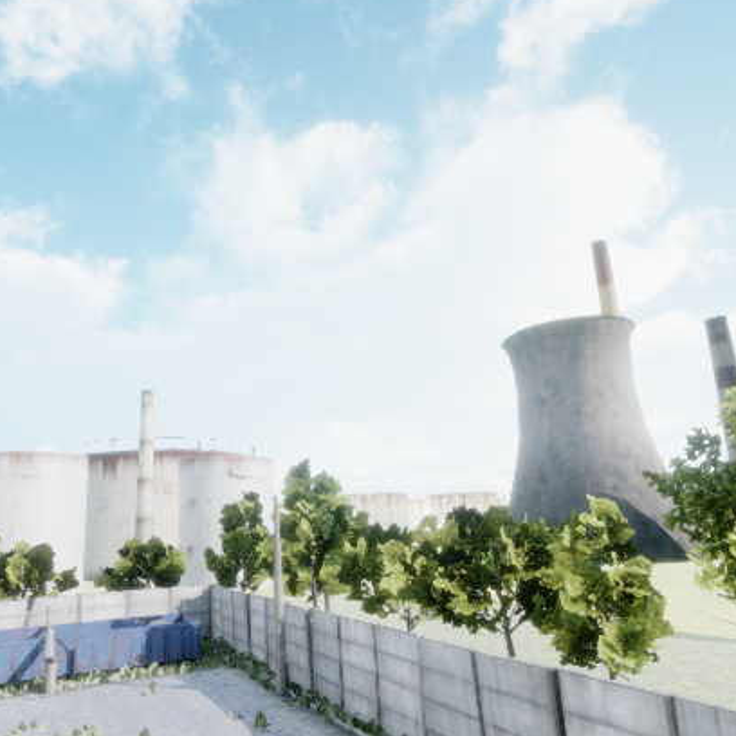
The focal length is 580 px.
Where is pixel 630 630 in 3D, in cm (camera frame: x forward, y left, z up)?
(1824, -791, -821)

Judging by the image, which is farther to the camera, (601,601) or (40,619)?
(40,619)

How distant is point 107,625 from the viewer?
33.8 metres

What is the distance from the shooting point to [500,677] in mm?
15789

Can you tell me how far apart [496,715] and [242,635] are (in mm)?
22212

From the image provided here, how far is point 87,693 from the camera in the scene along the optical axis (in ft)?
85.3

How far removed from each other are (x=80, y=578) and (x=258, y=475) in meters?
24.8

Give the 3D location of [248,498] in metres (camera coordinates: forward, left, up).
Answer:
(44.02, 9.63, -10.60)

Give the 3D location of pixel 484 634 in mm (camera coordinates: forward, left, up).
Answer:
(39131, -7608, -18301)

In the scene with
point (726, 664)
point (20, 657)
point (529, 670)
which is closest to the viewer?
point (529, 670)

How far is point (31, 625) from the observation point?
33965 mm

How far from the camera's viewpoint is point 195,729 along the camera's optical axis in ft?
68.8

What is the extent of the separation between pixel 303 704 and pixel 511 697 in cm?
1170

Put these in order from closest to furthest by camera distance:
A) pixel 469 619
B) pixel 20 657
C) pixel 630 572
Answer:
pixel 630 572
pixel 469 619
pixel 20 657

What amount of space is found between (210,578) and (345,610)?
82.8 feet

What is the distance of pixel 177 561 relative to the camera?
4208 cm

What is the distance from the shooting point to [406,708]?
1942cm

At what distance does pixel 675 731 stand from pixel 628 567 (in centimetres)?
784

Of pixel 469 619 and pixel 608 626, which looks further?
pixel 469 619

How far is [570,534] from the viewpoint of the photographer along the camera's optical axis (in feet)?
65.2

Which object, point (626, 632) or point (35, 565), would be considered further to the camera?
point (35, 565)

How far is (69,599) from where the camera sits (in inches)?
1395

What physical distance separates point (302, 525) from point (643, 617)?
16.3m
